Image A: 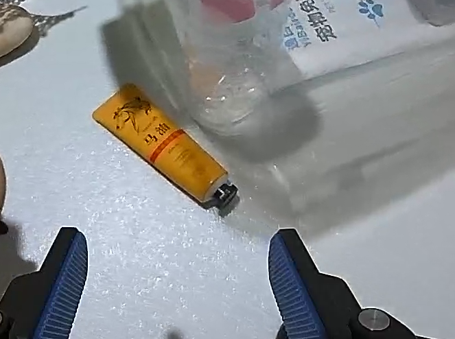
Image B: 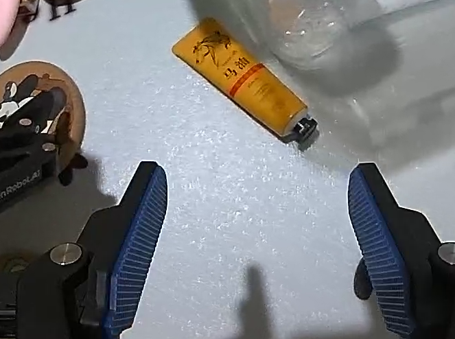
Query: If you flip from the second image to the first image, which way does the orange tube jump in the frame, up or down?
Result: Down
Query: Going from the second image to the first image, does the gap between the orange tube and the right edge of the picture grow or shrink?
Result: Grow
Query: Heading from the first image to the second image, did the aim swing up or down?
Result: Down
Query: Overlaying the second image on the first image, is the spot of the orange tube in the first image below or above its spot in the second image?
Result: Below
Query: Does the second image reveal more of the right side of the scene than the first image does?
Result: No
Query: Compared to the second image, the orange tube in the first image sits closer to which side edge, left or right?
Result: Left
